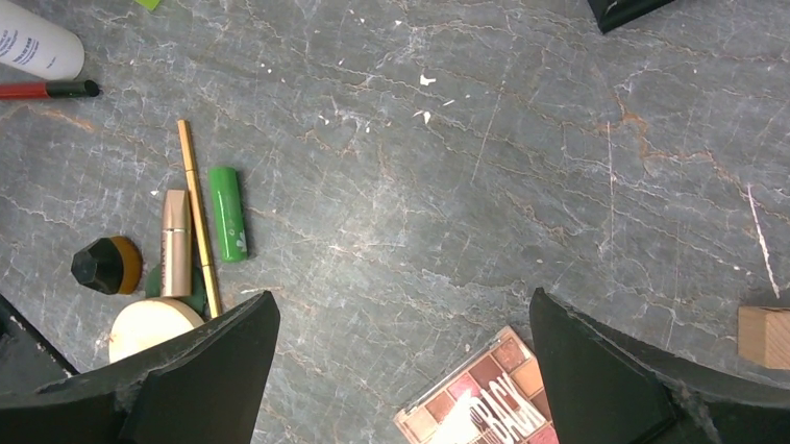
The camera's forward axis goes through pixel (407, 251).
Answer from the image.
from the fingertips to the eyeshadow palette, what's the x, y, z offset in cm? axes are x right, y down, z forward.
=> (4.6, 9.7, 14.3)
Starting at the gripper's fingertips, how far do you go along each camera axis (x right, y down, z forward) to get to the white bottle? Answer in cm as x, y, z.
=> (-27.6, -16.7, 16.5)
